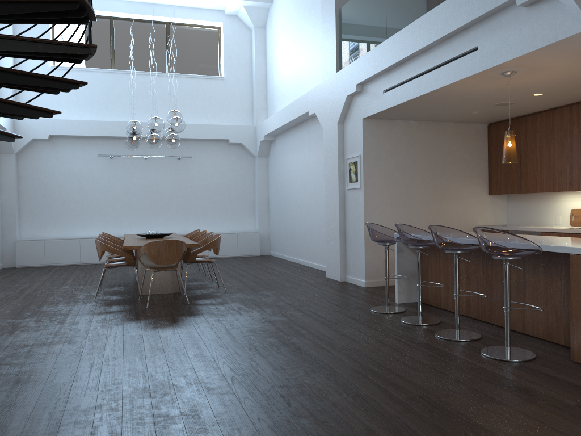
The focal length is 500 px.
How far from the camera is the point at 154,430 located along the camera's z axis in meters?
2.72

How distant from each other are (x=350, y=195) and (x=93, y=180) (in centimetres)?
706

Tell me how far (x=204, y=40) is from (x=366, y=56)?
7375mm

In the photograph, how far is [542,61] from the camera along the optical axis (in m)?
4.64

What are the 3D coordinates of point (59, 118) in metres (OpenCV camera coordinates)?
(-5.44, -2.34, 11.83)

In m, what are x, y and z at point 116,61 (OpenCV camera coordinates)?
(-4.33, -3.89, 12.53)

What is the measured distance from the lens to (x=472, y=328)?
4847 mm

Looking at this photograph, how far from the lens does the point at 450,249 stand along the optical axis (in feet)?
14.6

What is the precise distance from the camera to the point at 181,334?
4.82 meters

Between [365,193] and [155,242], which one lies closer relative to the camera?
[155,242]

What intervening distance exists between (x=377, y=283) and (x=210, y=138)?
6.78 m

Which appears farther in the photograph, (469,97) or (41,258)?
(41,258)

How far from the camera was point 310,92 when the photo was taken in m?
9.19

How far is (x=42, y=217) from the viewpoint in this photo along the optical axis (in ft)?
38.5

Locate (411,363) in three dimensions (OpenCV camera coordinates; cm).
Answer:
(91, 110, 381)

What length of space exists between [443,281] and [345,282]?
2458 mm

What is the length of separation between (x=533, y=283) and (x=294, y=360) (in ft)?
7.39

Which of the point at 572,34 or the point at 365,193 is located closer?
the point at 572,34

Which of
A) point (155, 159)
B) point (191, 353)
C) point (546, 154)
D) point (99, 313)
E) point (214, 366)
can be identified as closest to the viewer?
point (214, 366)

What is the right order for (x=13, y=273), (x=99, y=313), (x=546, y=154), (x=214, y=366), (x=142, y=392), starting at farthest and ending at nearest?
1. (x=13, y=273)
2. (x=546, y=154)
3. (x=99, y=313)
4. (x=214, y=366)
5. (x=142, y=392)

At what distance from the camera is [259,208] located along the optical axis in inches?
513

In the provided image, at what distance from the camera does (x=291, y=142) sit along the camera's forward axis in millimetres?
11264

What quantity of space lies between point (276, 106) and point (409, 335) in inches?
343
